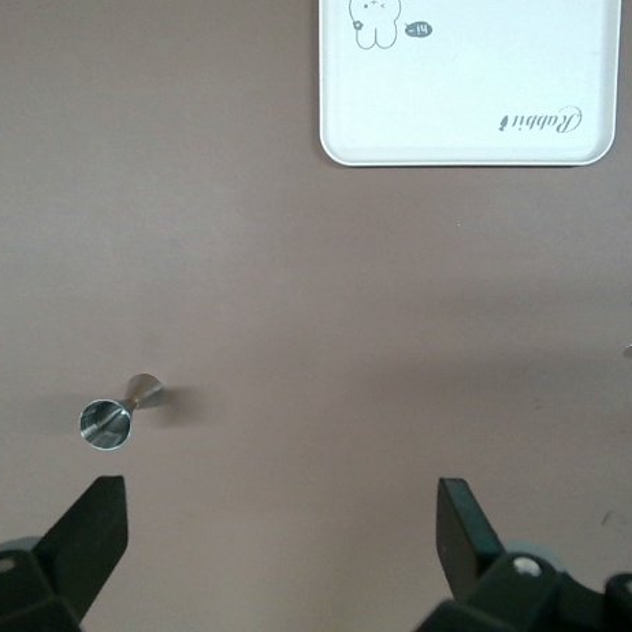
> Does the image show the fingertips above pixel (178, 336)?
No.
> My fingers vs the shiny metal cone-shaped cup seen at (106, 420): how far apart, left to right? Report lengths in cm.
Around 19 centimeters to the left.
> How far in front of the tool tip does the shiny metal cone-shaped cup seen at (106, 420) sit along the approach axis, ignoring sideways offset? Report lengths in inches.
Approx. 13 inches.
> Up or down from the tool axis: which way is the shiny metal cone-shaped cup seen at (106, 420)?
You'd move down.
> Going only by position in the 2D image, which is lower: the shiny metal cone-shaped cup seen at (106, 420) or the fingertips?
The fingertips are lower in the 2D image.
